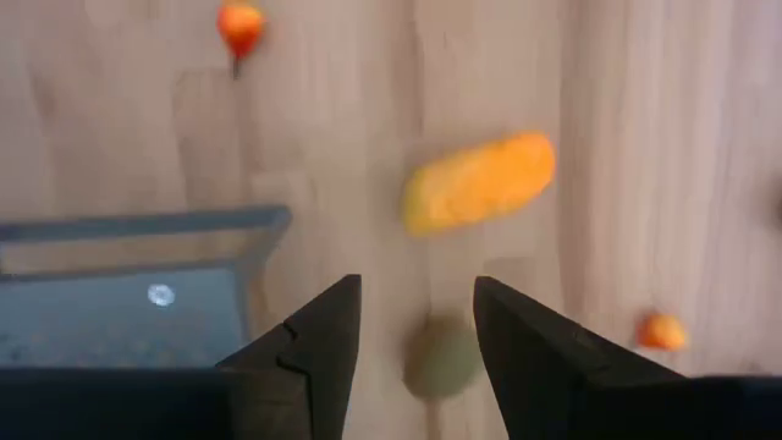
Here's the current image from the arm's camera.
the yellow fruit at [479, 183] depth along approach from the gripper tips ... 17.1 centimeters
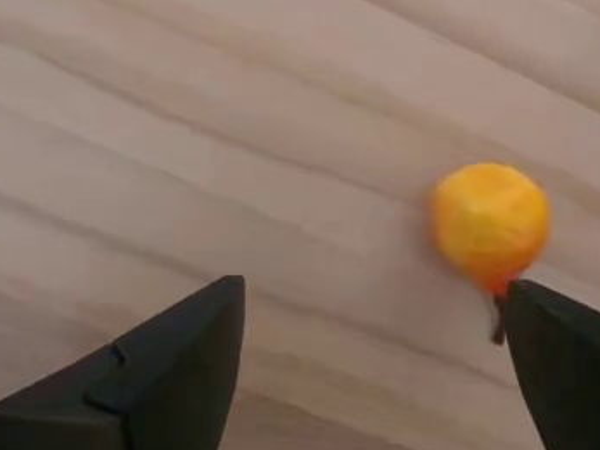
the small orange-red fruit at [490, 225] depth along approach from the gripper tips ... 3.5 centimeters
